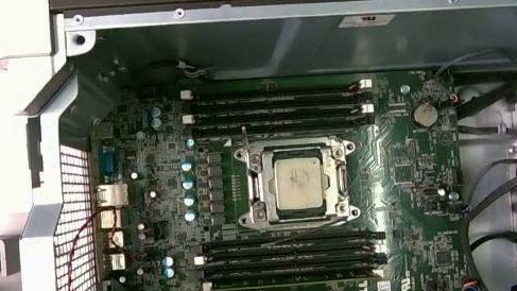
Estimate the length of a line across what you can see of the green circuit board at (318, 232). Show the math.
Real size ≈ 28.6 cm
Opposite edges: (123, 241), (458, 227)
Apparent size = √((458 − 123)² + (241 − 227)²) = 335 px
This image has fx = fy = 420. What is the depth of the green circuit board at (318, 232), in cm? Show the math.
Distance = focal length × real size / apparent size = 420 × 28.6 / 335 = 35.9 cm
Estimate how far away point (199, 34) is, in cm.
24.6
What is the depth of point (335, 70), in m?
0.353
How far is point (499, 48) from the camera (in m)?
0.315
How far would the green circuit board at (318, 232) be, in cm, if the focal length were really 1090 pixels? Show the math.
Distance = focal length × real size / apparent size = 1090 × 28.6 / 335 = 93.1 cm
